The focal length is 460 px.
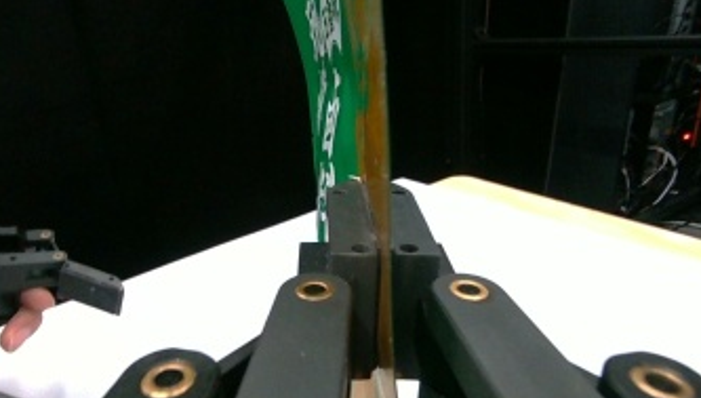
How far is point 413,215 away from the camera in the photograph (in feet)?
0.31

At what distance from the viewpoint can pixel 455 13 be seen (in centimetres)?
136.1

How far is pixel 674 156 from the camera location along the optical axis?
67.19 inches

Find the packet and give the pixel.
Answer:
[339,85]

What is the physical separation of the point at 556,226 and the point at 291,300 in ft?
1.44

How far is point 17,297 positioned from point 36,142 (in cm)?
83.9

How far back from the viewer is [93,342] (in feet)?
1.14

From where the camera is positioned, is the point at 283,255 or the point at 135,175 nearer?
the point at 283,255

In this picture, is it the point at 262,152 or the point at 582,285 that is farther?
the point at 262,152

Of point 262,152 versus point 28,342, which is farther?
point 262,152

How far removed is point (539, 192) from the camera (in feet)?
4.73

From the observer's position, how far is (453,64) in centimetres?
141.9

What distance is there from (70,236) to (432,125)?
1.10 meters

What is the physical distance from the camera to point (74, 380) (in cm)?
31.1

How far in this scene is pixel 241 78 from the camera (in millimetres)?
1159

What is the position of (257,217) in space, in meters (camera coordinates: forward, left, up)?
(1.300, 0.267, -0.054)

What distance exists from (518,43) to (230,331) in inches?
44.84

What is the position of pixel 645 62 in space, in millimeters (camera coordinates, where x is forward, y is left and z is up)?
(1609, -1001, 467)
